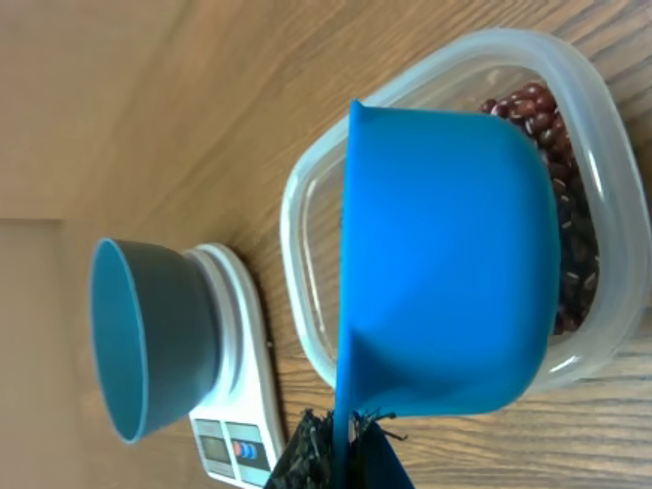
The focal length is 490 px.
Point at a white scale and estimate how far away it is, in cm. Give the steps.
Pixel: (234, 419)
Edges: (208, 243), (245, 487)
Span in pixels = sqrt((245 - 208)^2 + (487 - 243)^2) = 247 px
Physical span: about 21.6 cm
Depth = focal length * physical span / span in pixels = 490 * 21.6 / 247 = 42.9 cm
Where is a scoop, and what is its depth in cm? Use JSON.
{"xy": [450, 223], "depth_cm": 10.0}
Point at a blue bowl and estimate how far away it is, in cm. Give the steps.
Pixel: (151, 299)
Edges: (148, 244), (161, 426)
Span in pixels = sqrt((161 - 148)^2 + (426 - 244)^2) = 182 px
Physical span: about 13.8 cm
Depth = focal length * physical span / span in pixels = 490 * 13.8 / 182 = 37.2 cm
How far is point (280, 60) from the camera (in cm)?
37.0
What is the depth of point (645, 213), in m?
0.127
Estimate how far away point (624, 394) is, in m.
0.193
